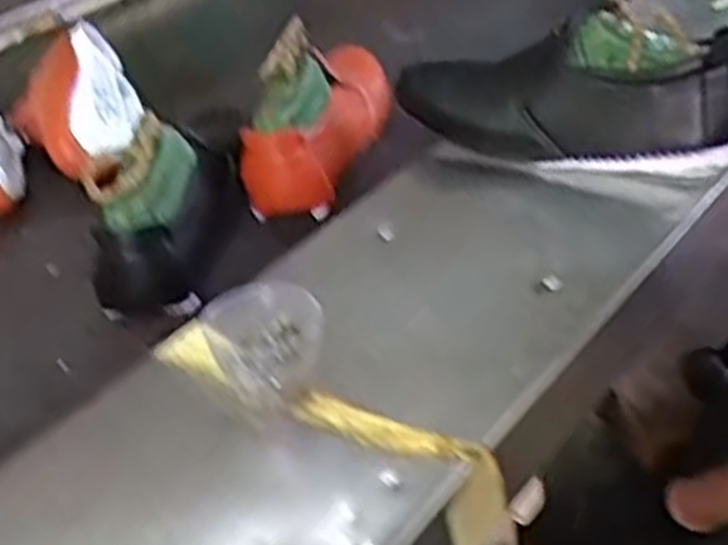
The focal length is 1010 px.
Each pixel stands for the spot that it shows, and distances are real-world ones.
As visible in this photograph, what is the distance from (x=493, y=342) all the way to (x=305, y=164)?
0.268 metres

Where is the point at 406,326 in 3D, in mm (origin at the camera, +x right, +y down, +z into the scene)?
(25, 32, 602)

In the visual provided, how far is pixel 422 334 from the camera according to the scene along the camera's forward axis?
595 mm

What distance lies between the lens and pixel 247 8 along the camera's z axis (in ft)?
4.803

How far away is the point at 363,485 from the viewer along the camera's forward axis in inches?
19.82

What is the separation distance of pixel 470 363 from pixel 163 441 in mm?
175

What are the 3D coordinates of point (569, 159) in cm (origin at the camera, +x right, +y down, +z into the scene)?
(14.9, -8.2, 72.5)

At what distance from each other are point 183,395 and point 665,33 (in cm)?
40.7

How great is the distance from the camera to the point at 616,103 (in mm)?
705

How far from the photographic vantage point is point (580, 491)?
138.0cm

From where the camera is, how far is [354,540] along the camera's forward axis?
473 millimetres

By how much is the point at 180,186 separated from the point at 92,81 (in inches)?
11.04

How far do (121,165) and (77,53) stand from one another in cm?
34.2

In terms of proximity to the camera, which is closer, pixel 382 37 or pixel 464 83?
pixel 464 83

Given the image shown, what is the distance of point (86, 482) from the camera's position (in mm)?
537

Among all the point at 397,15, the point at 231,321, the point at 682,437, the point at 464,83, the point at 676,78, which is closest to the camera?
the point at 231,321

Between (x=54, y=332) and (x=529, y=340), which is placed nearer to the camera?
(x=529, y=340)

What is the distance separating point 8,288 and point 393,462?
416mm

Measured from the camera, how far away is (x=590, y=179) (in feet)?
2.386

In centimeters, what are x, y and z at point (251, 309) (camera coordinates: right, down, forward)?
(-6.4, 2.1, 57.3)

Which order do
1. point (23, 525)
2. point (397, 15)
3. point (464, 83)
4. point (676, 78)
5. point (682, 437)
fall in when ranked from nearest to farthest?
point (23, 525), point (676, 78), point (464, 83), point (397, 15), point (682, 437)

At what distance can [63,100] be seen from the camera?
0.908 m

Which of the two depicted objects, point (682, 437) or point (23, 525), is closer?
point (23, 525)
